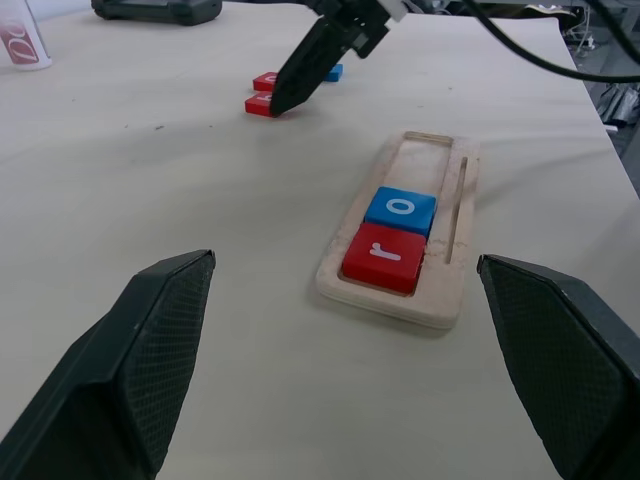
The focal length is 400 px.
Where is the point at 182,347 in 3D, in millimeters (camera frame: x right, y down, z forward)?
(-27, 21, 78)

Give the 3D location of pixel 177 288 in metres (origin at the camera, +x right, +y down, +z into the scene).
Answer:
(-0.027, 0.009, 0.076)

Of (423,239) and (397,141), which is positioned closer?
(423,239)

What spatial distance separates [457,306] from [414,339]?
2.0 cm

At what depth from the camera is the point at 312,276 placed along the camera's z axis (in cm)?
16.8

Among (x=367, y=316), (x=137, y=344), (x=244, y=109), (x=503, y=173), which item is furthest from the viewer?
(x=244, y=109)

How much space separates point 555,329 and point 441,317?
0.069 m

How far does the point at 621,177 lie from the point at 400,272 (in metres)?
0.173

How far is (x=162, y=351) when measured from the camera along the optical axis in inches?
2.67

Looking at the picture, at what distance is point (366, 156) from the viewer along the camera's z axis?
248 millimetres

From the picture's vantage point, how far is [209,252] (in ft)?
0.322

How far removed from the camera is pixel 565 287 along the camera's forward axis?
72 mm

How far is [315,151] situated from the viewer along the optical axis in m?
0.254

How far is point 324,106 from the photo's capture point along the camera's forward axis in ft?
1.010

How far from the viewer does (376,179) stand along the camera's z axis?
21.3cm

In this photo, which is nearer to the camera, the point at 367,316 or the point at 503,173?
the point at 367,316

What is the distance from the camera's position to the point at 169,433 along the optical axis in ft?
0.238

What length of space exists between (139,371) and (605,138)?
12.55 inches

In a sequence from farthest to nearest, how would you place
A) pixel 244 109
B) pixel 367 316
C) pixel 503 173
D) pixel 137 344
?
pixel 244 109 → pixel 503 173 → pixel 367 316 → pixel 137 344

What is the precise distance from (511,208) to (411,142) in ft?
0.261

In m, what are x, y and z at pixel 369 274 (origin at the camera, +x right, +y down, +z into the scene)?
(0.019, 0.012, 0.154)

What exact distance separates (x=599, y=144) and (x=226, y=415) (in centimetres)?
28.6

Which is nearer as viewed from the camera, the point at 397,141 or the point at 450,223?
the point at 450,223
